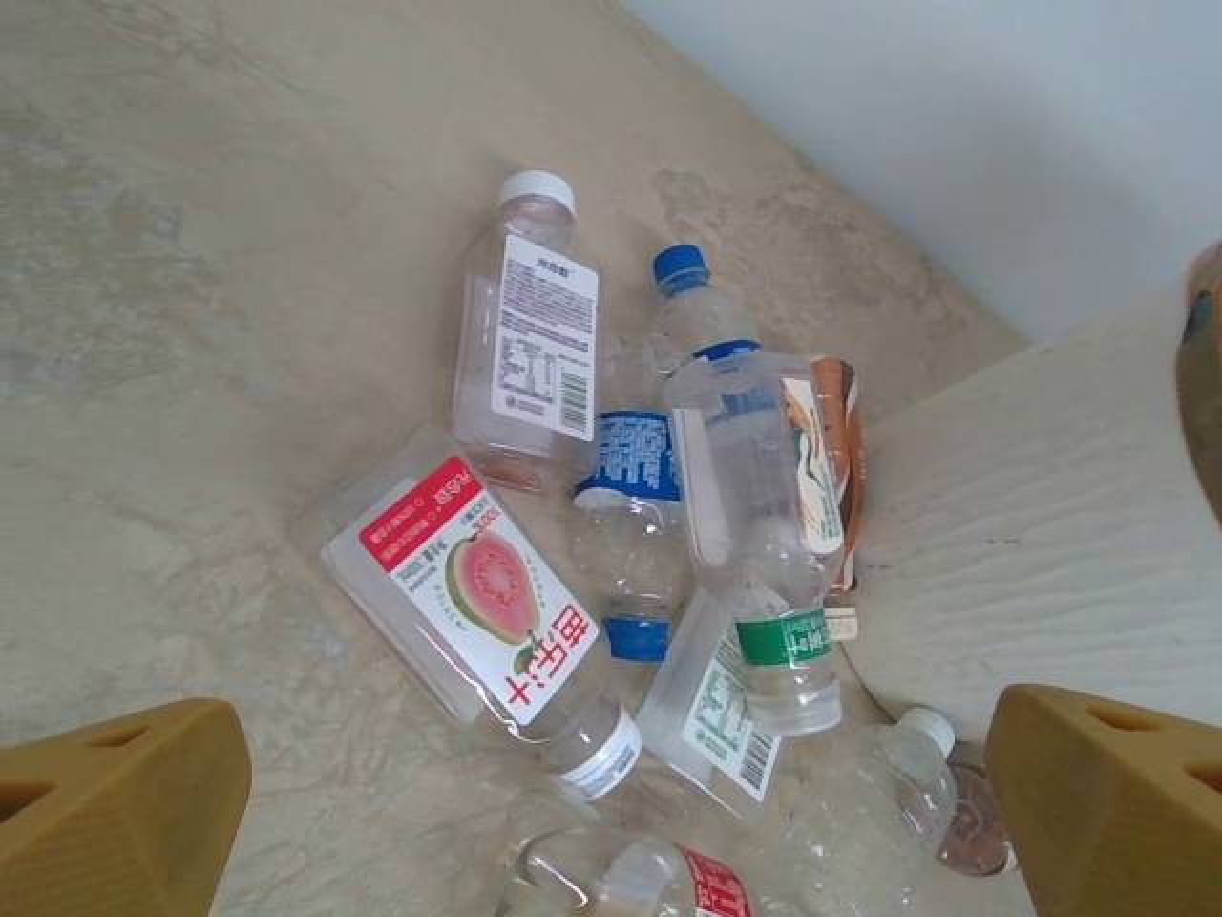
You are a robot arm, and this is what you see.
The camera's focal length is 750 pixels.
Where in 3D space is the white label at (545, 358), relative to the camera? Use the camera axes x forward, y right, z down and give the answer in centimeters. (33.5, -2.6, -4.3)
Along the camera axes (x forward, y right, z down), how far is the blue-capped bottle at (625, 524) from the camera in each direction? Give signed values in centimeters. (34.5, 1.0, 3.3)
